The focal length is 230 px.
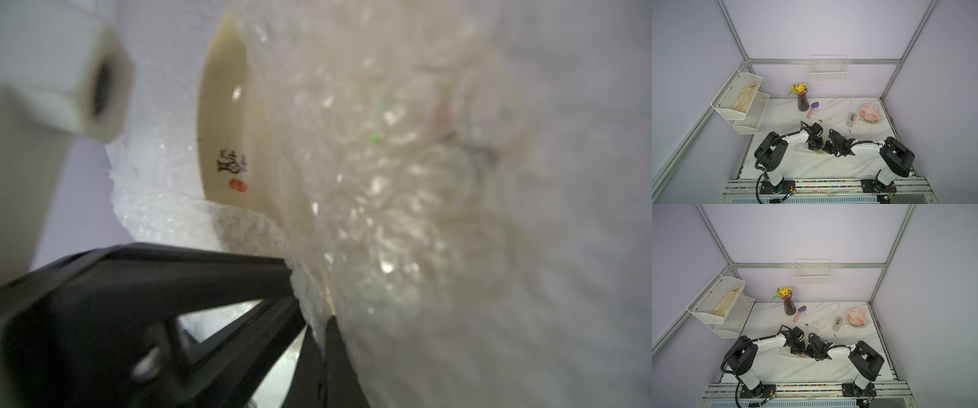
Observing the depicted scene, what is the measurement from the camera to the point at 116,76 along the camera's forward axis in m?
0.069

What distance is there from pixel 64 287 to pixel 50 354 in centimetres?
1.3

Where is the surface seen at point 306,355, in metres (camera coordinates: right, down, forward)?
(-0.005, 0.046, 0.073)

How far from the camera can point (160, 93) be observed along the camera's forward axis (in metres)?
0.200

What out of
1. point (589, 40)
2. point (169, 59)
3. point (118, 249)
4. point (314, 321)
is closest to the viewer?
point (589, 40)

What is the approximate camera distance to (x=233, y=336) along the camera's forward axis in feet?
0.279

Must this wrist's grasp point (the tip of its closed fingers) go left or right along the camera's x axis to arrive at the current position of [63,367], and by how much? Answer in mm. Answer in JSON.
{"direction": "left", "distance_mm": 59}

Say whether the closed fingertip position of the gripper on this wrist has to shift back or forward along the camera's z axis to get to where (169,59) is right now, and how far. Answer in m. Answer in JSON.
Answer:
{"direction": "forward", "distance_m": 0.079}

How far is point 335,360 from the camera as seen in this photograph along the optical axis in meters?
0.071

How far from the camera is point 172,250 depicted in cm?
7.5

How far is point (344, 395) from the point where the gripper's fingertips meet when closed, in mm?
36

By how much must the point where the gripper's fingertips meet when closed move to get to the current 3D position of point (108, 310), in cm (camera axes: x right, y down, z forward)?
(-5.3, -2.6, -3.9)

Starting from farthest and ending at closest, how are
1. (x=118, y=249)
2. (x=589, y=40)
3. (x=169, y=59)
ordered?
(x=169, y=59)
(x=118, y=249)
(x=589, y=40)

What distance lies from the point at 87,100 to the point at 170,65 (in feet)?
0.473

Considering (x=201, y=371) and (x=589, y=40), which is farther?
(x=201, y=371)

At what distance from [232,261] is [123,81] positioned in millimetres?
65

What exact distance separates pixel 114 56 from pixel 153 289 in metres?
0.063

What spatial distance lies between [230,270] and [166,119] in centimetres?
19.5

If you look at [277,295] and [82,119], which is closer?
[82,119]

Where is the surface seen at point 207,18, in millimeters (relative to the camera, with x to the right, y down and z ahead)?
(-63, -95, 127)

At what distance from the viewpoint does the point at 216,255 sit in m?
0.082

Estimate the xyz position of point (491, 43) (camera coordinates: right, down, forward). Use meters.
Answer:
(0.043, -0.037, 0.057)

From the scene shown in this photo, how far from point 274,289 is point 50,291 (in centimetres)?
5.8

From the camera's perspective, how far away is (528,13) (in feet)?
0.169

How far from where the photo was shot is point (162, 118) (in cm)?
21.2

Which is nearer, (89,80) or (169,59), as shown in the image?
(89,80)

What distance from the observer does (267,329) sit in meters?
0.087
